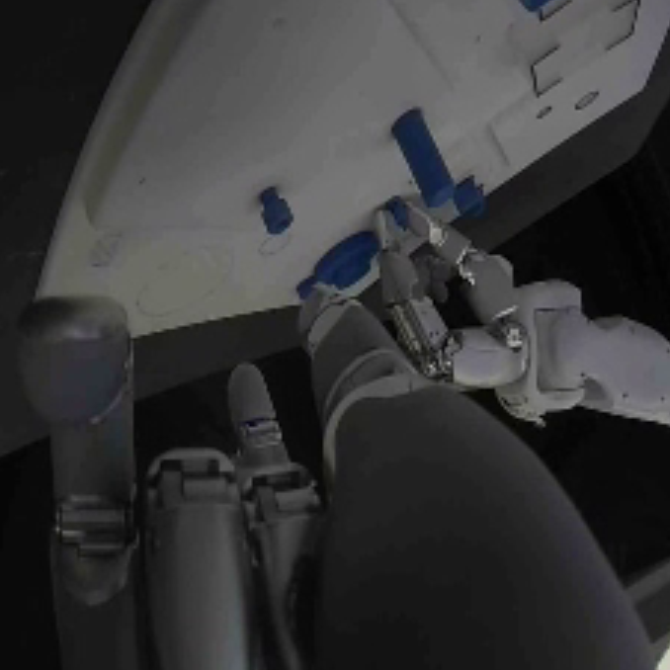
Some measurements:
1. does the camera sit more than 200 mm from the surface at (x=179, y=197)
No.
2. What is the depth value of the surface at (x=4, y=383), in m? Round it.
Approximately 0.20 m.
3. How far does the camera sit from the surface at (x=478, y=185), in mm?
The camera is 350 mm from the surface at (x=478, y=185).
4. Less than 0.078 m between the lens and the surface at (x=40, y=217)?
No.
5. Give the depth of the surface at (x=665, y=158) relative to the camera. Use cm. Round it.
114 cm, roughly.
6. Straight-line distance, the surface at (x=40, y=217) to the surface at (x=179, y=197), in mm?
roughly 57 mm
